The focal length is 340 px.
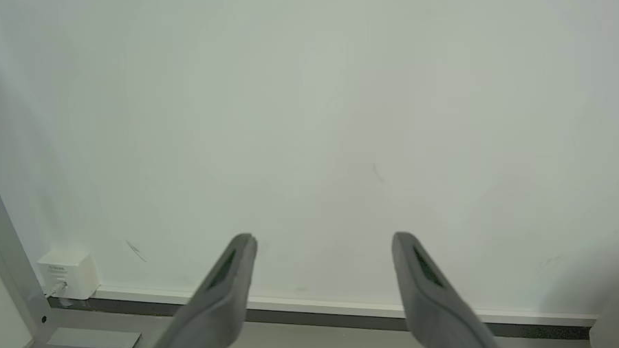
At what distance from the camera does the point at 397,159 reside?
1.874 feet

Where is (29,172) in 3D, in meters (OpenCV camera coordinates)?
(-0.524, -0.003, 0.622)

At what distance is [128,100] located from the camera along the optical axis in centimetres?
56.4

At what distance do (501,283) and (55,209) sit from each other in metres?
0.91

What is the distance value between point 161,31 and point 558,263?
82.2 cm

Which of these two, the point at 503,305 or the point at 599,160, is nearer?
the point at 599,160

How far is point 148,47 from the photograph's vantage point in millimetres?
534

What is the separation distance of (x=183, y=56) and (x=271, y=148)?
190 mm

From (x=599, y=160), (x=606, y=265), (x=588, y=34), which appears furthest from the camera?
(x=606, y=265)

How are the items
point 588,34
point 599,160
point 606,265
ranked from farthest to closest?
1. point 606,265
2. point 599,160
3. point 588,34

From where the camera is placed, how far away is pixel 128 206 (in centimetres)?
63.5

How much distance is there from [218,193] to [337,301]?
339 mm

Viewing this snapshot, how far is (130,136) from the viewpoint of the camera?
0.59m

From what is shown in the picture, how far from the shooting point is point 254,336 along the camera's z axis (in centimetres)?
68.5

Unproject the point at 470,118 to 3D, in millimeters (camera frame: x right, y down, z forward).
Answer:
(256, -88, 540)

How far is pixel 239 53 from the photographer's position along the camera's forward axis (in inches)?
20.84

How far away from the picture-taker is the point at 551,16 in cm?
48.4

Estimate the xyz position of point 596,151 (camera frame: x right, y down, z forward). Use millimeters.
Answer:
(481, -39, 545)

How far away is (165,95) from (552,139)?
634mm

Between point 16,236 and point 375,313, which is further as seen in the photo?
point 375,313

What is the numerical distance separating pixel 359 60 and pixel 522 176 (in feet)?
1.12

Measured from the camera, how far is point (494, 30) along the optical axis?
0.50 metres

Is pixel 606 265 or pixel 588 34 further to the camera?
pixel 606 265
